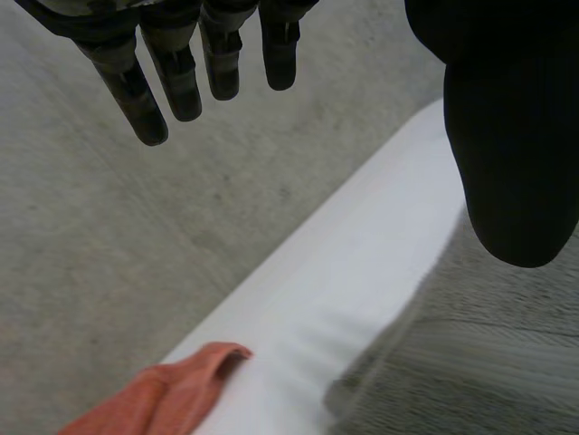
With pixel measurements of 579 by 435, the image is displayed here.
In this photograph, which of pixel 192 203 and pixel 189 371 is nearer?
pixel 189 371

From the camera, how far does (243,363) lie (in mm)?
381

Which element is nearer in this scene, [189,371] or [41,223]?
[189,371]

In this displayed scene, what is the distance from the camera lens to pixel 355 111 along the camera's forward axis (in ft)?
2.665

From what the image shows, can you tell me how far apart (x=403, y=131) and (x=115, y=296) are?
671 millimetres

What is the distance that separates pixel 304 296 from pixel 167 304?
0.302m

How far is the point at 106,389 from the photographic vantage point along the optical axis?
0.563 meters

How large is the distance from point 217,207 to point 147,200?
0.123 metres

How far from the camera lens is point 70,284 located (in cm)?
55.4

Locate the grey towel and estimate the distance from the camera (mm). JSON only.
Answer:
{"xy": [488, 362], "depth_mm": 196}

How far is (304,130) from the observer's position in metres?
0.753

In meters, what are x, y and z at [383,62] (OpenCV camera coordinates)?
(0.226, -0.383, 0.860)

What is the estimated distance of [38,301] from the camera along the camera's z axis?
53.5cm

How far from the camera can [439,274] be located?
29.0 cm

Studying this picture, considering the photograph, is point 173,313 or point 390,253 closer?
point 390,253

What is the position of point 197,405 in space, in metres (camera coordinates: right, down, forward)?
(-0.088, 0.176, 0.336)

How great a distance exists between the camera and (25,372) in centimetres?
52.2

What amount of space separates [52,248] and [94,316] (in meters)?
0.125
